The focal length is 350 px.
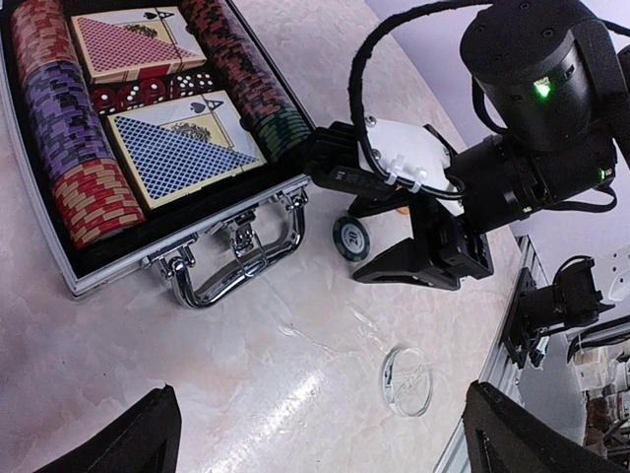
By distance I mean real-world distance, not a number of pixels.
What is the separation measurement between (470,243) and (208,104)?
0.635ft

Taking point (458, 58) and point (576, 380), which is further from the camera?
point (576, 380)

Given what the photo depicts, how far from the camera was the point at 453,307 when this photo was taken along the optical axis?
358 mm

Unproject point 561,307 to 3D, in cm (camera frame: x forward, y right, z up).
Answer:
(40.4, 35.0, -10.1)

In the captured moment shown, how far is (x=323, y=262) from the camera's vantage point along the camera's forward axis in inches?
10.42

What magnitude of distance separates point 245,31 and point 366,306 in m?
0.245

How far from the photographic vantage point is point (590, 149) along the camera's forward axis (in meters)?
0.148

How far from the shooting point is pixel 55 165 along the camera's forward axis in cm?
13.0

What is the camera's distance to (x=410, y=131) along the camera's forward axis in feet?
0.641

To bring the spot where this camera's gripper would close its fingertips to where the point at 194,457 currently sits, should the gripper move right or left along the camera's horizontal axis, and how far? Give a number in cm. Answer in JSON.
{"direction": "left", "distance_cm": 6.9}

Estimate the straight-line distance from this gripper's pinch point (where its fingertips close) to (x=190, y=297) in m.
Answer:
0.108

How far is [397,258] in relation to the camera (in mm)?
222

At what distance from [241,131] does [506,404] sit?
8.46 inches

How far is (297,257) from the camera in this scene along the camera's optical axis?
25.2cm

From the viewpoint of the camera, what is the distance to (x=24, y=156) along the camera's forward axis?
125mm

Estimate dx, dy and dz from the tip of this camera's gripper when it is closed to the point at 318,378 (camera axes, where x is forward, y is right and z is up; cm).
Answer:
(13.2, 0.0, -4.7)

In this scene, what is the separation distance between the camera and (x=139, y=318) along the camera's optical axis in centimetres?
16.9

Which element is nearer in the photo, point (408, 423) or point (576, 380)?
point (408, 423)

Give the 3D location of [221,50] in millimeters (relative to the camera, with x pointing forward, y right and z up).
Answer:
(228, -70, 139)

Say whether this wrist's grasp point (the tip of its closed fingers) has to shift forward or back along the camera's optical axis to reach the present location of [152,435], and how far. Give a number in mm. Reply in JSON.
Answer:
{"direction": "back", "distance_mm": 18}

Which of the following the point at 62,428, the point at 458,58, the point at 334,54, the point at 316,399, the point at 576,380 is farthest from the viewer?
the point at 576,380

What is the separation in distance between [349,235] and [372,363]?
4.21 inches

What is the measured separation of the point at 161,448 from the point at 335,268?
202mm

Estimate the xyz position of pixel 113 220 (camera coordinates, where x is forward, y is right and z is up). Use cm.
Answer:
(13.7, -9.0, 0.7)

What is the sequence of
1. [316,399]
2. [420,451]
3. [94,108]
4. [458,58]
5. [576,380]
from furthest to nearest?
[576,380]
[458,58]
[420,451]
[316,399]
[94,108]

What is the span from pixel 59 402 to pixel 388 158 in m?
0.210

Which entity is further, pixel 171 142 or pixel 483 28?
pixel 171 142
